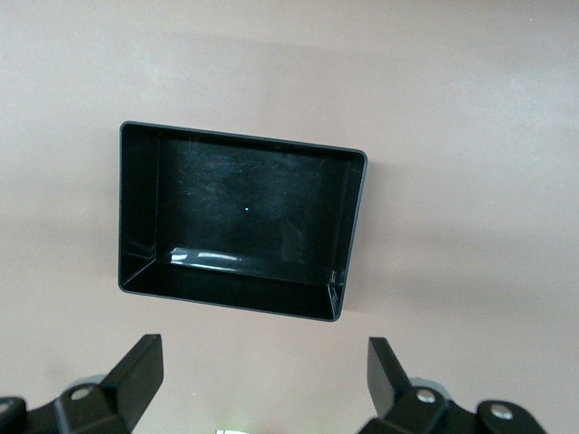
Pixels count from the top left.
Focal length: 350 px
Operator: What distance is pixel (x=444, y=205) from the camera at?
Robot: 54.5cm or so.
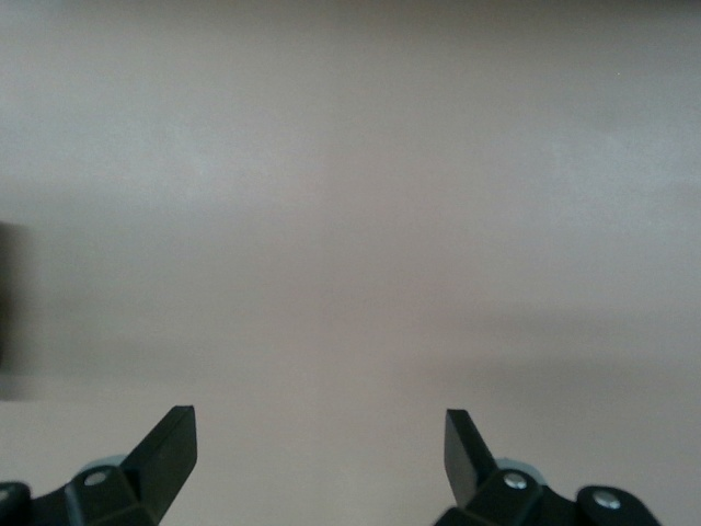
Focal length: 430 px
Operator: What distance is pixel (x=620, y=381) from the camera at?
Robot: 56.7cm or so.
